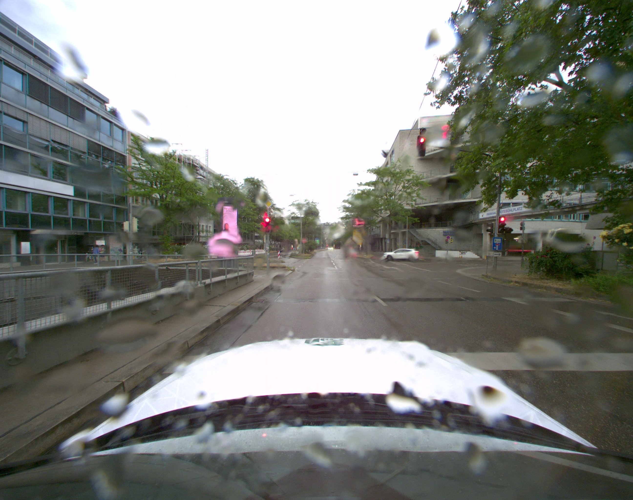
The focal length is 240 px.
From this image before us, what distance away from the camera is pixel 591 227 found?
65.8ft

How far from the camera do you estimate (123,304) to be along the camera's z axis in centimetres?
381

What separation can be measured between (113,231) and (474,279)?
113 ft

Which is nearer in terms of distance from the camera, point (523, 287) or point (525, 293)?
point (525, 293)

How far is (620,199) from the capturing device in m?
15.5

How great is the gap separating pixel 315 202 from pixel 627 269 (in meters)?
43.3

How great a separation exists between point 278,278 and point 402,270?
9279 millimetres

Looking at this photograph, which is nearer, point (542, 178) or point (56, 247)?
point (542, 178)

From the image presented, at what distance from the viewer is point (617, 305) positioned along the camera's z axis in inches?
240

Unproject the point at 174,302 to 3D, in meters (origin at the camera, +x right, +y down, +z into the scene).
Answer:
(-3.17, 1.15, 5.12)

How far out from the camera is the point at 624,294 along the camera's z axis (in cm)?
657

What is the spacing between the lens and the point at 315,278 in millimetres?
12386

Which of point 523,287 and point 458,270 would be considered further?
point 458,270

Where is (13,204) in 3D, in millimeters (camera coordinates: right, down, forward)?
(-24323, -3421, 18732)

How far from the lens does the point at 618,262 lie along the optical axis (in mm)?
7185

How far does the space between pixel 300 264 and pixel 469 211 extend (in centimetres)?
3112

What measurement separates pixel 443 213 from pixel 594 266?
41.9 meters

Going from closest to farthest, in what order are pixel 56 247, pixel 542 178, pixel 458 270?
pixel 542 178 < pixel 458 270 < pixel 56 247

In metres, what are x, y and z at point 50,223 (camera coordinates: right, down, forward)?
(-23.33, -2.11, 20.43)

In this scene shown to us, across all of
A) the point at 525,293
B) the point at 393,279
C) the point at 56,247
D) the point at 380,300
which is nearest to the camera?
the point at 380,300

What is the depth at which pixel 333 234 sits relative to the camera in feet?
138

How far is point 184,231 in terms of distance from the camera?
130ft

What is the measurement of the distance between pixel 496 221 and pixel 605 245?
31202 mm
